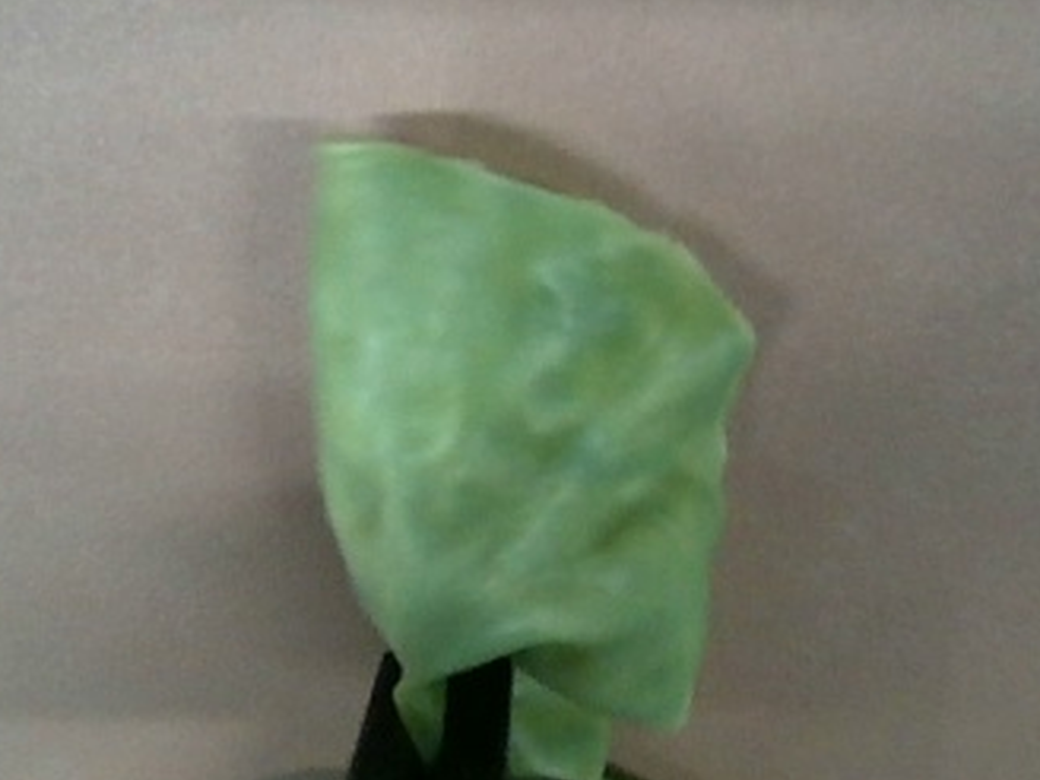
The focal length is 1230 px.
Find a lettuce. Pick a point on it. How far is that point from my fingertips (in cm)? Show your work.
Where the fingertips would meet: pixel (443, 763), depth: about 16.4 cm
Lettuce: pixel (527, 429), depth: about 13.5 cm
Ahead = object depth - fingertip depth = 13.5 - 16.4 = -2.9 cm
Right of the fingertips: about 1.1 cm
Down from the fingertips: about -4.8 cm
Distance = sqrt(ahead^2 + right^2 + down^2) = sqrt((-2.9)^2 + 1.1^2 + (-4.8)^2) = 5.7 cm
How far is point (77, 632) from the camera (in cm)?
16.7
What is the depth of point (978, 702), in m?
0.168
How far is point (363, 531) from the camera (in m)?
0.136
